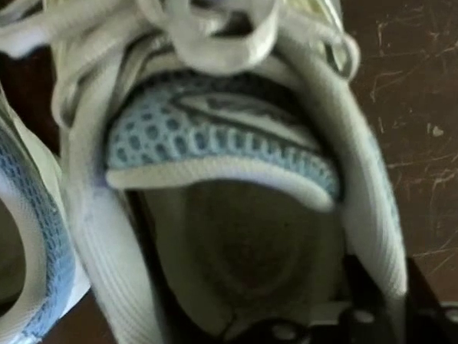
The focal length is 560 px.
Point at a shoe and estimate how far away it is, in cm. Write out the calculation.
Location: (207, 114)
Opposite edges: (65, 178), (350, 90)
Apparent span = sqrt((350 - 65)**2 + (178 - 90)**2) = 298 px
Actual span ~ 6.6 cm
Depth = focal length * actual span / apparent span = 560 * 6.6 / 298 = 12.4 cm
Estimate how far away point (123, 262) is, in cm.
13.1
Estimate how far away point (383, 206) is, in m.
0.135
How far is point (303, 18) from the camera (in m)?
0.125
